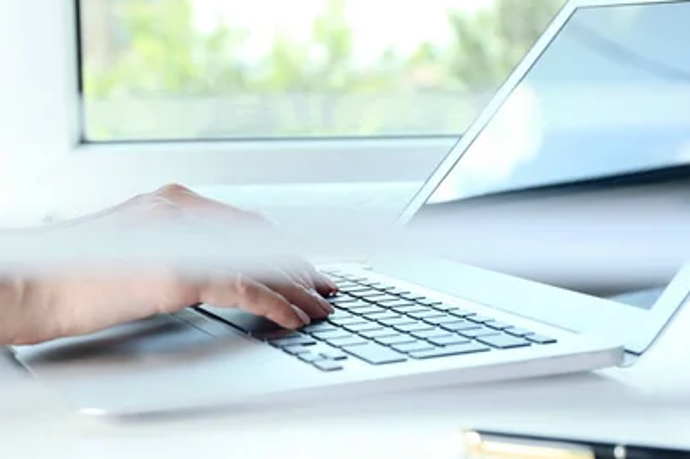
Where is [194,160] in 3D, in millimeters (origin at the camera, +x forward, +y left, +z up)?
(1060, 130, 59)

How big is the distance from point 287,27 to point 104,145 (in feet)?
0.65

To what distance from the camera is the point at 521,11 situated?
1.03 m

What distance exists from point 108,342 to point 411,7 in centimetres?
43

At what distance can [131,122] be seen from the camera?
3.49 feet

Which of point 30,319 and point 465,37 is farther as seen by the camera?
point 465,37

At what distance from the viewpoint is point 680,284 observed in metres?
0.67

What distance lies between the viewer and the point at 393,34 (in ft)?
3.28

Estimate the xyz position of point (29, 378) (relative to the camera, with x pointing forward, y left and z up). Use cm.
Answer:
(67, 17, -8)

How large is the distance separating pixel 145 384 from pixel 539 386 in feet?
0.67

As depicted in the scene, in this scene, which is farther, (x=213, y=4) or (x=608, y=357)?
(x=213, y=4)

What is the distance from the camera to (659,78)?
2.73 ft

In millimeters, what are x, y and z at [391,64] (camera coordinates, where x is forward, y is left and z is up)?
(994, -38, 135)

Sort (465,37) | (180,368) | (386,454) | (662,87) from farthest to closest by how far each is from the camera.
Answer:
(465,37), (662,87), (180,368), (386,454)

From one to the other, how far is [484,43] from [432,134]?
0.09 m

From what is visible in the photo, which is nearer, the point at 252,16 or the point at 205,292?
the point at 205,292

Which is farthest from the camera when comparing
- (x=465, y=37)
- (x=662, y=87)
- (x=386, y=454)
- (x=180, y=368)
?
(x=465, y=37)

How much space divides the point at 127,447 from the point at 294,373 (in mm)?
97

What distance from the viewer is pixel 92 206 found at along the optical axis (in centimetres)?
106

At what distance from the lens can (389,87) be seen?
1.01 m

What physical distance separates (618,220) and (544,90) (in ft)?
0.55

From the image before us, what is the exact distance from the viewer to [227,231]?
686mm

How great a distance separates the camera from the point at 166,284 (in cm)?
68
